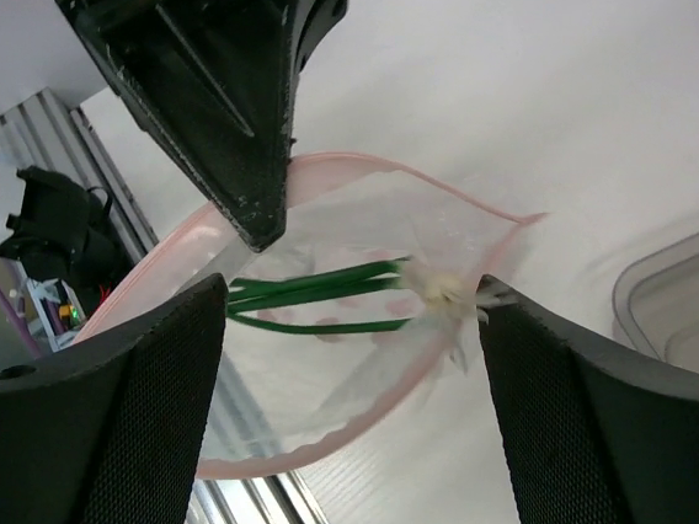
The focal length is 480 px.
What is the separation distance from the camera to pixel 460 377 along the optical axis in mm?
459

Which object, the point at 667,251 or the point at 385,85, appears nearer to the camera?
the point at 667,251

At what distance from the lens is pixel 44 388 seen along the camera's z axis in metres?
0.063

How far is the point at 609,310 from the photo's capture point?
0.458 meters

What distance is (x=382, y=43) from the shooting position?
0.621 metres

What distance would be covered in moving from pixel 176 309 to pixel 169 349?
0.042 ft

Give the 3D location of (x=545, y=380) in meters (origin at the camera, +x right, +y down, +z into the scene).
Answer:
(0.040, 0.024, 0.097)

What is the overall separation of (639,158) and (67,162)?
0.696 m

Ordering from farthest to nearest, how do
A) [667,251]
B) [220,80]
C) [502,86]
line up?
[502,86] → [667,251] → [220,80]

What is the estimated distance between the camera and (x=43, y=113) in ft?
2.167

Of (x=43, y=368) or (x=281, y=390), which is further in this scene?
(x=281, y=390)

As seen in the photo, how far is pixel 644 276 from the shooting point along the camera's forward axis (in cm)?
38.3

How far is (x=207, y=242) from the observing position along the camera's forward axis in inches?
6.18

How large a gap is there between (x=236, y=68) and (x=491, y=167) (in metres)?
0.421

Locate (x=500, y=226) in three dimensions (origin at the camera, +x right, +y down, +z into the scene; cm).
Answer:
(15.9, -3.9, 49.9)

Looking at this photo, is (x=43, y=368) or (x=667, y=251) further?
(x=667, y=251)

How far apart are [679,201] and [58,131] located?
0.772 metres

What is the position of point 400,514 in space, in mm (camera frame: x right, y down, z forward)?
(45, 222, 422)

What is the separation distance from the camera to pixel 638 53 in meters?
0.550

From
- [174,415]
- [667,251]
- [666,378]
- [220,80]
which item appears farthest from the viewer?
[667,251]

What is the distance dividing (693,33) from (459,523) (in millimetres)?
609

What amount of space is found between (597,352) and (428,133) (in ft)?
1.648

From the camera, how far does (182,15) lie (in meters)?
0.153
